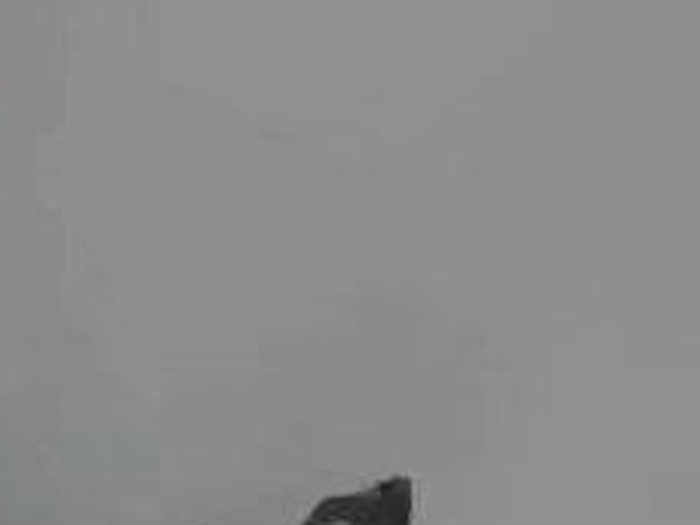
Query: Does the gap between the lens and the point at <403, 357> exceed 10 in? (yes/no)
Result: Yes
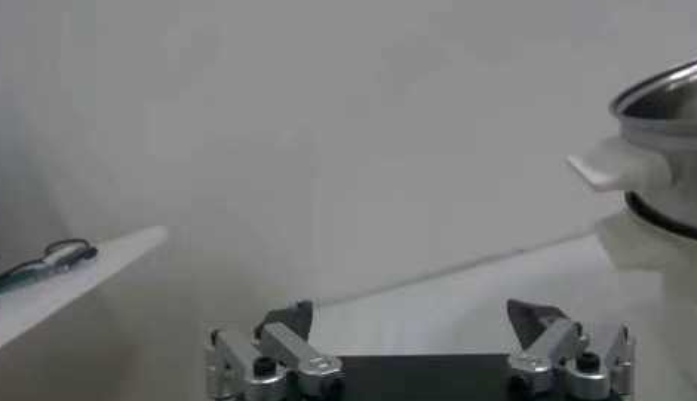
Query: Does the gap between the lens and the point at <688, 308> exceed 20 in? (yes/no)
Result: No
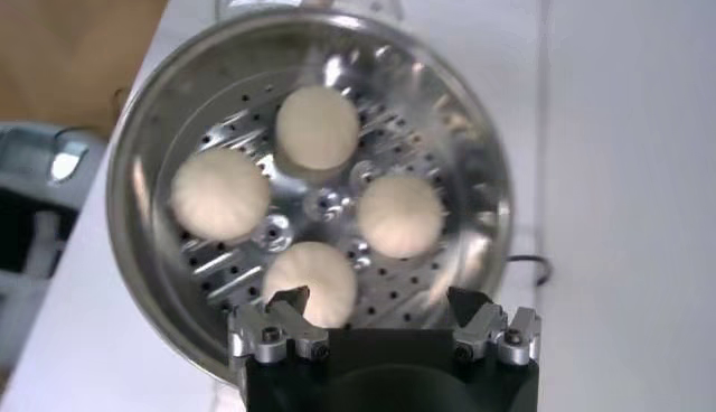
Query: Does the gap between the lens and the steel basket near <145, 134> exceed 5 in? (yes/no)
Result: Yes
